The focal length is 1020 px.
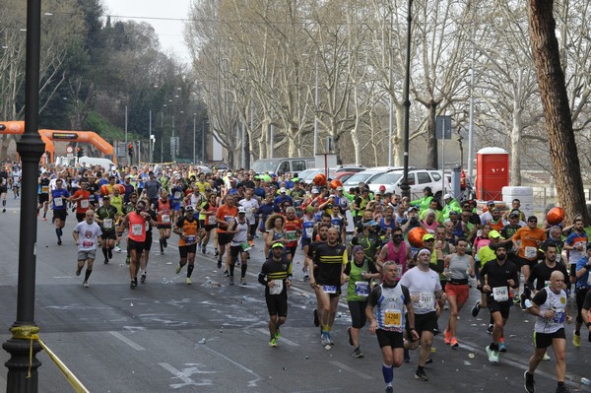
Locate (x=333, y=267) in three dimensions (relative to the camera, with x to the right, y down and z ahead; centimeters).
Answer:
(52, 97, 1386)

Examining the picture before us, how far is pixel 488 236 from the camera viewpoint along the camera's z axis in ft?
54.0

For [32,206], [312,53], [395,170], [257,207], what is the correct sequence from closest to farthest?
[32,206] < [257,207] < [395,170] < [312,53]

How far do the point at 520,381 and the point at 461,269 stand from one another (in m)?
2.64

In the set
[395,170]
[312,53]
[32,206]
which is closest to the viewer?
[32,206]

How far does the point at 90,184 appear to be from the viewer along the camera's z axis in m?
30.8

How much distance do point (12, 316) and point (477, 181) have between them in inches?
1027

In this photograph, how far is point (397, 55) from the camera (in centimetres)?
5400

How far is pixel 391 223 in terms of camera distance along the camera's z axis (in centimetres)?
1998

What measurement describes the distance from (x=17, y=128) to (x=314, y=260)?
5366cm

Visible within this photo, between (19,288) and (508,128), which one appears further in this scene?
(508,128)

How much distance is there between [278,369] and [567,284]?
5.11 meters

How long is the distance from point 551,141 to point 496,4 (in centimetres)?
1532

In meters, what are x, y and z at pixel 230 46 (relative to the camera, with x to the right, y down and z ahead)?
(-4.76, -11.05, 75.06)

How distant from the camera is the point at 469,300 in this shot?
1855 centimetres

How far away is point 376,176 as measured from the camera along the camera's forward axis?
37.3 m

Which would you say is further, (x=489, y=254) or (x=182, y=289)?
(x=182, y=289)

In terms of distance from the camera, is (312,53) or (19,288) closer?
(19,288)

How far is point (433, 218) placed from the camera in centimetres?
1848

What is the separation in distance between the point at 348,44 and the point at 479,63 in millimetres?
12177

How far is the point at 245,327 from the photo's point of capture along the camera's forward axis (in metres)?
15.1

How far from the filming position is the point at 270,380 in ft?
37.8

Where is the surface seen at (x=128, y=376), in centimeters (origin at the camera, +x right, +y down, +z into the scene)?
(-189, 204, 1148)
